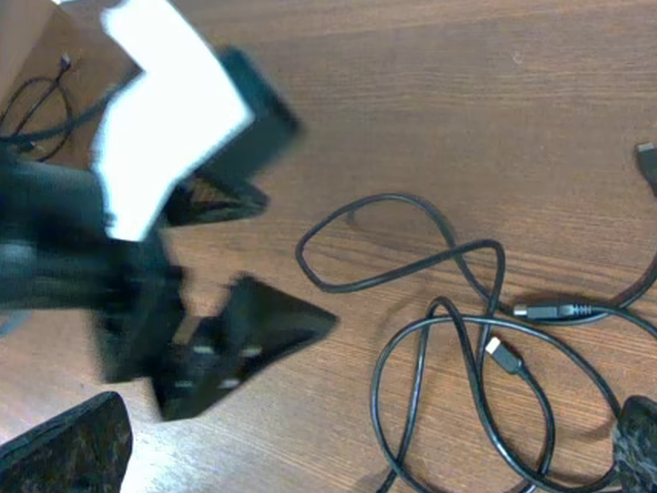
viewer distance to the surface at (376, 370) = 39.7cm
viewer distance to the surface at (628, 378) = 30.9cm
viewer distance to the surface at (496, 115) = 43.3cm
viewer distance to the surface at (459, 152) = 43.8cm
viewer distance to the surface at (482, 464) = 33.5cm
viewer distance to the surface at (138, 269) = 19.0cm
